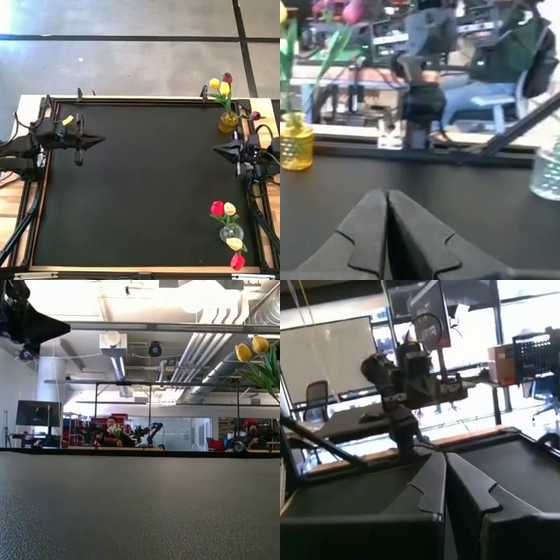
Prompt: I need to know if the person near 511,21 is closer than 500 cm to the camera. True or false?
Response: True

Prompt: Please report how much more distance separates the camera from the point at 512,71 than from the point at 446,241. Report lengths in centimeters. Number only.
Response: 191.2

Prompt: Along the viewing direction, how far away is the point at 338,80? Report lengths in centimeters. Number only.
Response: 169.0

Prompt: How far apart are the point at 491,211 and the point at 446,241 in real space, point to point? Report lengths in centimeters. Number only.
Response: 50.7

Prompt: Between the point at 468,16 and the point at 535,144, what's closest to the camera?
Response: point at 468,16

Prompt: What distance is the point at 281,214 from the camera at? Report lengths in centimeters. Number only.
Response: 47.9

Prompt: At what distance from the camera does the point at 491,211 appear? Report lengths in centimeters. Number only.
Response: 56.0

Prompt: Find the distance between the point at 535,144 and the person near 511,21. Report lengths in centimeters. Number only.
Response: 128.2

